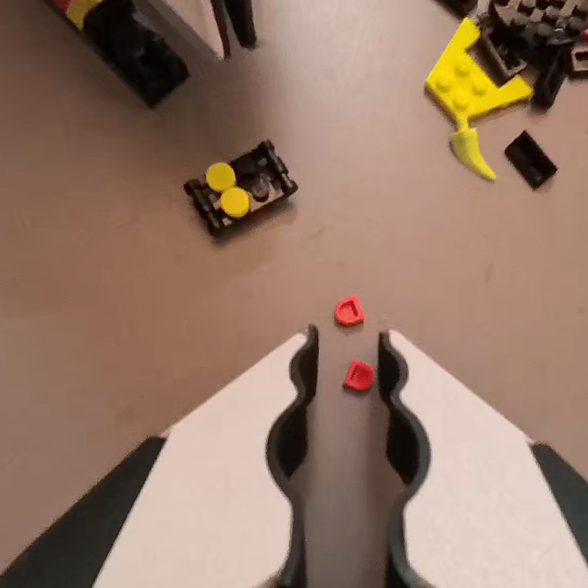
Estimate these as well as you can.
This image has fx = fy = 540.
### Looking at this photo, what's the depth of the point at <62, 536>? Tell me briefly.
I'd say 7.5 cm.

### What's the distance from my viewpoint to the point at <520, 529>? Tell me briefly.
Close to 6.9 cm.

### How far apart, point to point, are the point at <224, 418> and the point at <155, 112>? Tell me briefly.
I get 11.4 cm.

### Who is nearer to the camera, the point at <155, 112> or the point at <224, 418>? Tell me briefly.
Closer: the point at <224, 418>

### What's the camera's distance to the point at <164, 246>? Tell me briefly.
About 17.0 cm.

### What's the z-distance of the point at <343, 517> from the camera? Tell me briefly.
Approximately 14.8 cm.

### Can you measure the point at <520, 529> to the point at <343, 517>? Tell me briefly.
Just about 8.7 cm.

